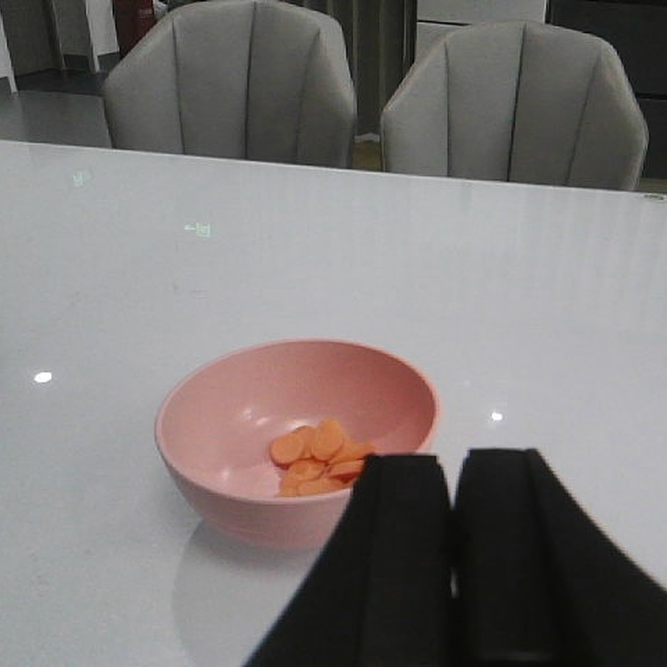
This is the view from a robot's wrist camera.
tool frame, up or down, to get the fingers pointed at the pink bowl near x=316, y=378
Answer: down
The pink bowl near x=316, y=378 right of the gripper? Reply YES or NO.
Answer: NO
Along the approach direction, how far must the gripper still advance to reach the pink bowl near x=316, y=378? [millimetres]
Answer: 259
